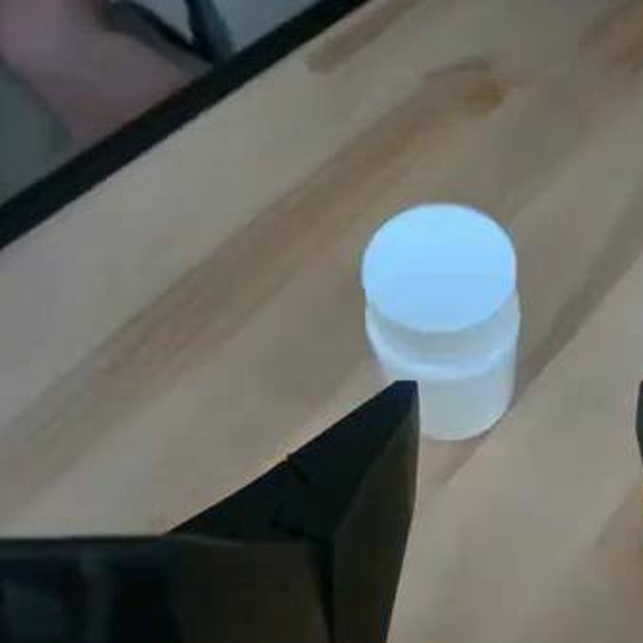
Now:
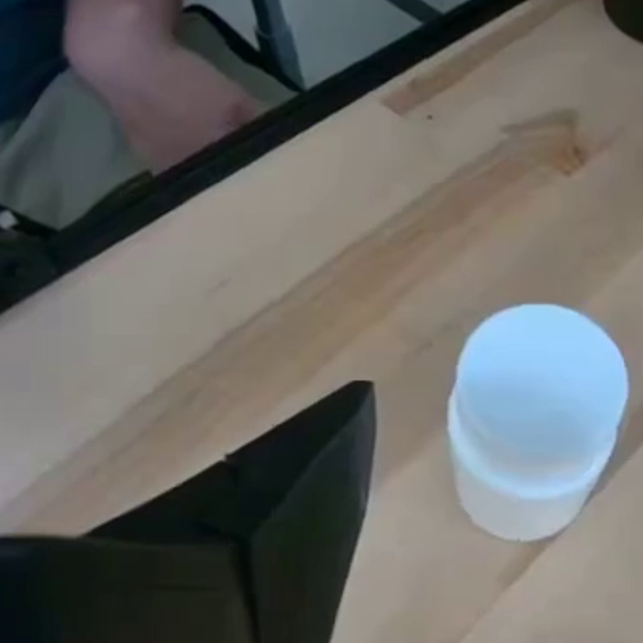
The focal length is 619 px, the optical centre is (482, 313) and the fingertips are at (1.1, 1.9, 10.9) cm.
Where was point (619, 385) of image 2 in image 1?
[511, 268]
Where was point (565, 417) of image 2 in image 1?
[467, 301]
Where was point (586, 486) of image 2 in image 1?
[499, 364]
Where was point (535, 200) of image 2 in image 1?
[456, 138]
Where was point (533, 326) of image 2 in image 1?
[431, 225]
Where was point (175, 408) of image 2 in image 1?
[125, 356]
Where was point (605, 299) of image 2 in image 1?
[525, 223]
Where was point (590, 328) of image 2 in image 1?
[483, 222]
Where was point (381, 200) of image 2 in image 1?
[309, 151]
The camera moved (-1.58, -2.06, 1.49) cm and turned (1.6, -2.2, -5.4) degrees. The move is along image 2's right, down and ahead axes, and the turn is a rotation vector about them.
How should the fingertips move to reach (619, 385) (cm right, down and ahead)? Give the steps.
Match in image 1: (511, 268)
Lens distortion: small
Without the rotation = (511, 268) rotated by (-1.6, 2.2, 5.4) degrees = (538, 289)
Shift in y = 289 − 385 = -96 px
Pixels from centre = 289 − 313 = -24 px
Depth = (focal length × move down − pixels from centre × move ahead) / shift = (619 × (-2.06) − (-24) × 1.49) / (-96) = (-1275.14 − (-35.76)) / (-96) = -1239.38 / (-96) = 12.9 cm
Right of the camera = (x − centre x) × depth / focal length = (619 − 482) × 12.9 / 619 = 2.9 cm
Down from the camera = (y − centre y) × depth / focal length = (385 − 313) × 12.9 / 619 = 1.5 cm
Offset = (right, down, depth) − fingertips = (2.9, 1.5, 12.9) − (1.1, 1.9, 10.9) = (1.8, -0.4, 2.0) cm
Would the fingertips close on that exact spot? no
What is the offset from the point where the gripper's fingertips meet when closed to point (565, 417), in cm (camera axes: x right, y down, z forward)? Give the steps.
Match in image 1: (467, 301)
Lens distortion: small
Without the rotation = (467, 301) rotated by (-1.6, 2.2, 5.4) degrees = (491, 318)
Shift in y = 318 − 417 = -99 px
Pixels from centre = 318 − 313 = 5 px
Depth = (focal length × move down − pixels from centre × move ahead) / shift = (619 × (-2.06) − 5 × 1.49) / (-99) = (-1275.14 − 7.45) / (-99) = -1282.59 / (-99) = 13.0 cm
Right of the camera = (x − centre x) × depth / focal length = (565 − 482) × 13.0 / 619 = 1.7 cm
Down from the camera = (y − centre y) × depth / focal length = (417 − 313) × 13.0 / 619 = 2.2 cm
Offset = (right, down, depth) − fingertips = (1.7, 2.2, 13.0) − (1.1, 1.9, 10.9) = (0.6, 0.3, 2.1) cm
Would the fingertips close on that exact spot? no
